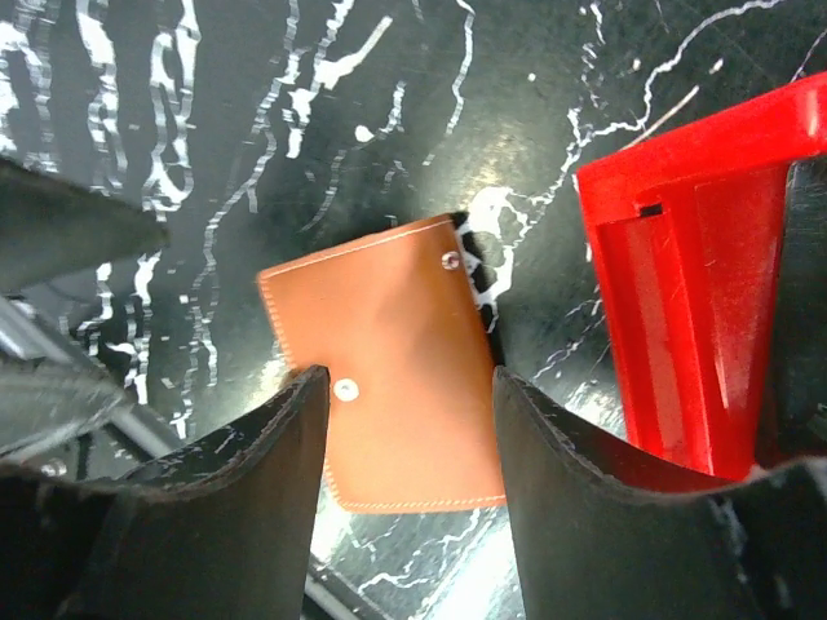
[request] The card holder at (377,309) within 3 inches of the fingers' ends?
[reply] yes
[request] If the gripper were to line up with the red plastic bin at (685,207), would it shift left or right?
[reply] right
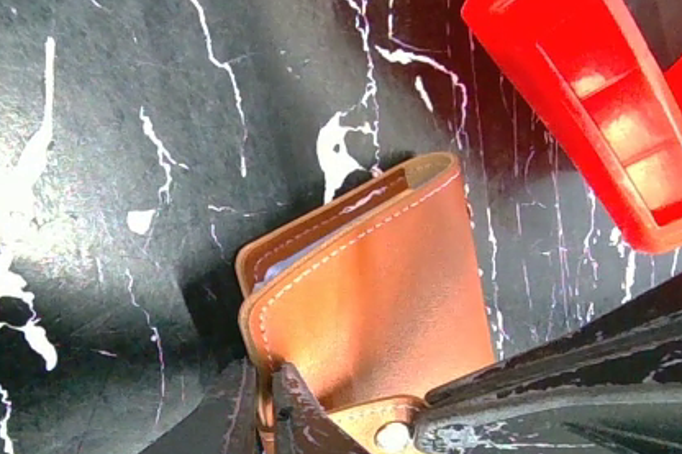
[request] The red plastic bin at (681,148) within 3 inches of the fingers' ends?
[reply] no
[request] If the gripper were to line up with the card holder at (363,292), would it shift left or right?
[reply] right
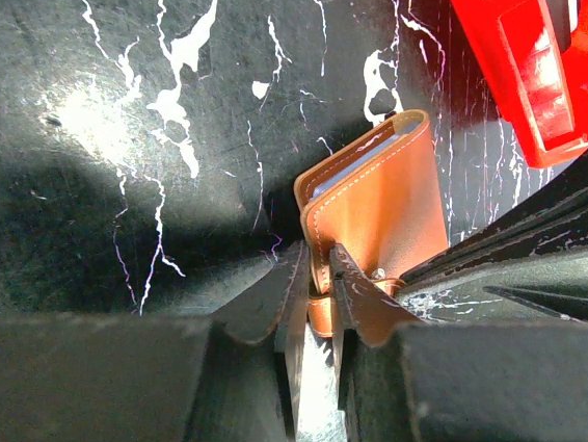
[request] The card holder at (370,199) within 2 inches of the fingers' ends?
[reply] yes
